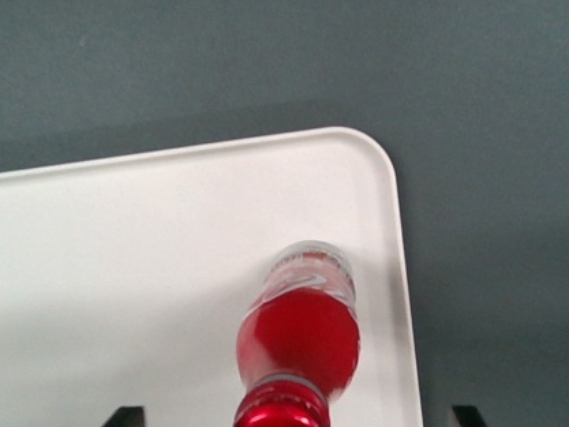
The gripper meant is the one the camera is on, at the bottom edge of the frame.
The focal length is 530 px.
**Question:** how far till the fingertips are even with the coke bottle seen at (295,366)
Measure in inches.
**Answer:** Estimated 1.3in.

